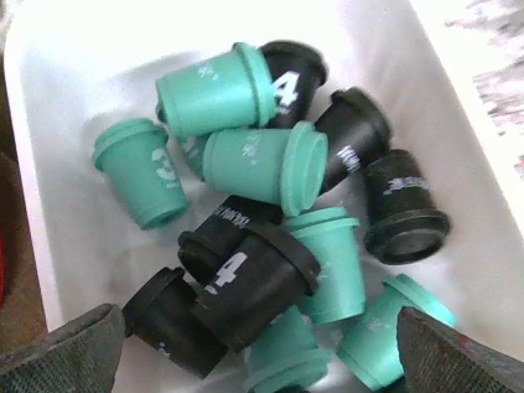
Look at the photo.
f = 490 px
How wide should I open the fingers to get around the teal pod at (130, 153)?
About 2.7 cm
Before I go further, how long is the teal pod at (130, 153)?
About 4.7 cm
